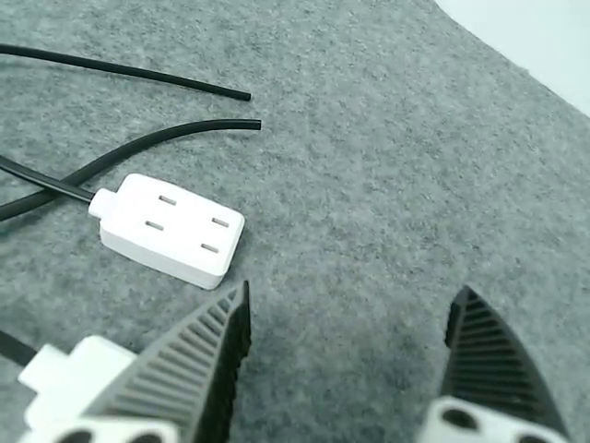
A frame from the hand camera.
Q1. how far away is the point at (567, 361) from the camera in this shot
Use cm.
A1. Estimated at 21.9 centimetres.

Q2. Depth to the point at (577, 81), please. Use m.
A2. It's about 0.362 metres away.

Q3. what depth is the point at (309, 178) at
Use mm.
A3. Looks like 218 millimetres.

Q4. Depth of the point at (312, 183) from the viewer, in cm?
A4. The camera is 21.7 centimetres from the point at (312, 183).

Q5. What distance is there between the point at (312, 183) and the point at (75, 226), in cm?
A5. About 11.1 centimetres.

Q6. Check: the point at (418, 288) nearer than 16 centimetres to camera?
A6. No

